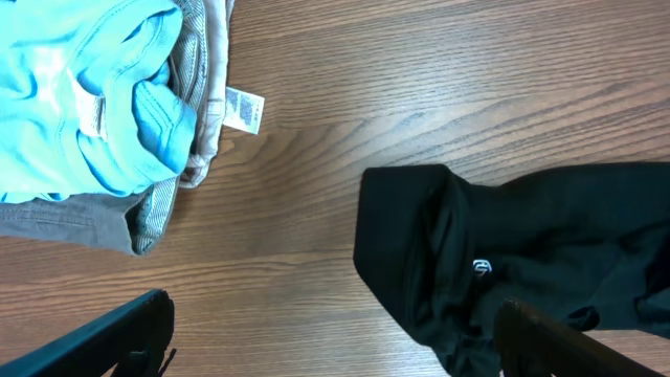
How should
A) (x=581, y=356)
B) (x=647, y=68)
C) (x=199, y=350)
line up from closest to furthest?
(x=581, y=356)
(x=647, y=68)
(x=199, y=350)

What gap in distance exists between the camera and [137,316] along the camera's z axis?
0.256ft

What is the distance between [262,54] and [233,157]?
0.103m

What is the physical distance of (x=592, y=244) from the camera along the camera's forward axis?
0.936 ft

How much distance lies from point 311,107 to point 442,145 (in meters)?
0.130

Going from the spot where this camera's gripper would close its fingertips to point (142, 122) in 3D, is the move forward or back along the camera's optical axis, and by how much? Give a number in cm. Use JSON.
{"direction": "forward", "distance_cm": 13.5}

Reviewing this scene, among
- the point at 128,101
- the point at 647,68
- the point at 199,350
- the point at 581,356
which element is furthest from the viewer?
the point at 199,350

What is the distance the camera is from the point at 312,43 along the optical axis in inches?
12.61

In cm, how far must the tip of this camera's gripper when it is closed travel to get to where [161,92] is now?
20.4

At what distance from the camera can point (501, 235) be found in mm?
302

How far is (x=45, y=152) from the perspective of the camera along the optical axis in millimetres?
233

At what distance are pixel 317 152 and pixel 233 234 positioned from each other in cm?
12.1

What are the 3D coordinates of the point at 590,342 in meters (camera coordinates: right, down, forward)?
(0.051, 0.031, 0.067)

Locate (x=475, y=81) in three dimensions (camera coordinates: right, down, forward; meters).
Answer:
(0.130, -0.100, 0.315)

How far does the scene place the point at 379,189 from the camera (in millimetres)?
327

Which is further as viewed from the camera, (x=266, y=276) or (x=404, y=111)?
(x=266, y=276)

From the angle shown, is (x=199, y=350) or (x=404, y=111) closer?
(x=404, y=111)

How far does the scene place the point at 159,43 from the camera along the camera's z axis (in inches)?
9.13

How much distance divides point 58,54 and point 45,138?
0.058 meters

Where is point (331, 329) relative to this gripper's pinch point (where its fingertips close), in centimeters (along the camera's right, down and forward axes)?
(-0.4, 11.4, 26.2)

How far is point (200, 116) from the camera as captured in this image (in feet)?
0.989

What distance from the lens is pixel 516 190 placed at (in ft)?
1.031

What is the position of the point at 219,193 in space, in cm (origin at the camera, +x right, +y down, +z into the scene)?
(-11.9, 0.4, 34.6)

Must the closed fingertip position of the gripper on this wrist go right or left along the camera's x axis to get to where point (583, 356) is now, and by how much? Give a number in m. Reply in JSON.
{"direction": "right", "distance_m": 0.048}

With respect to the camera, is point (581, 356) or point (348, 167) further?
point (348, 167)

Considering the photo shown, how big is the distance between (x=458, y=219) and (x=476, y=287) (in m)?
0.055

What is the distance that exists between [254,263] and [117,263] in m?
0.151
